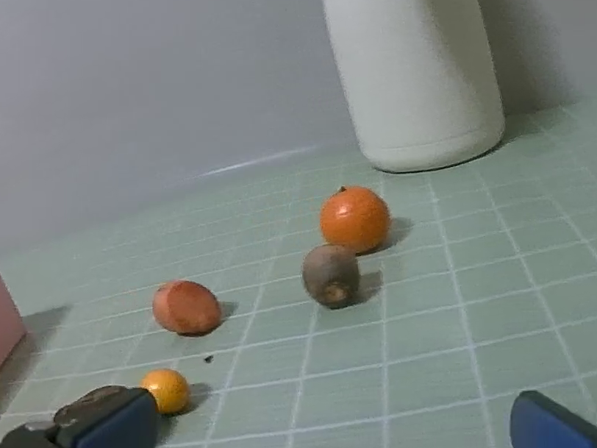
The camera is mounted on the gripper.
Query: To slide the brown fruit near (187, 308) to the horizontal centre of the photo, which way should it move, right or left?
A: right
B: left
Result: A
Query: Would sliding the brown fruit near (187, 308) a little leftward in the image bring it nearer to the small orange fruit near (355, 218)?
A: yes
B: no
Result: B
